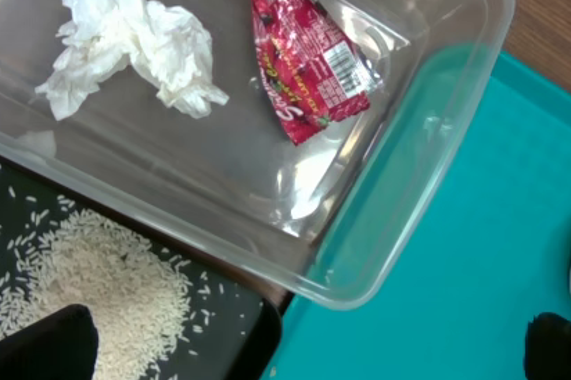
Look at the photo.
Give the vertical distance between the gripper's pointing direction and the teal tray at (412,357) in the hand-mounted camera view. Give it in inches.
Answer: down 7.9 inches
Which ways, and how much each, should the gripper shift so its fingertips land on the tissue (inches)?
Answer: left 4.0 inches, up 1.3 inches, forward 7.1 inches
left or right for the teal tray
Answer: right
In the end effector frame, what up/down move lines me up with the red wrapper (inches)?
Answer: up 0.1 inches
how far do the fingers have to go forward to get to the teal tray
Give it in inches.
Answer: 6.7 inches
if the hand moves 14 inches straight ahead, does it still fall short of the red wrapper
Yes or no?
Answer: no
